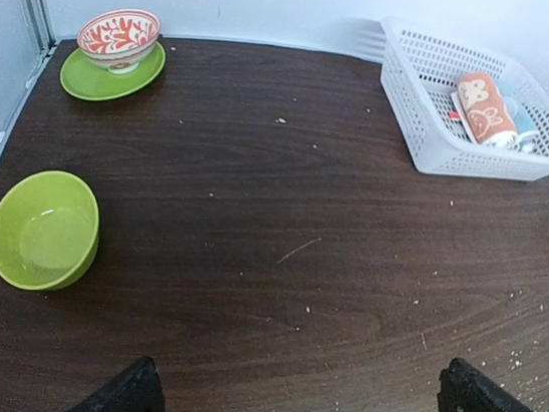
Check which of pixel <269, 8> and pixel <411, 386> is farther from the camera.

Pixel <269, 8> is the farther one.

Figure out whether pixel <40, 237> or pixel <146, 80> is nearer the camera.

The closer one is pixel <40, 237>.

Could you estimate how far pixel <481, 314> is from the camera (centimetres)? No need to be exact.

33cm, roughly.

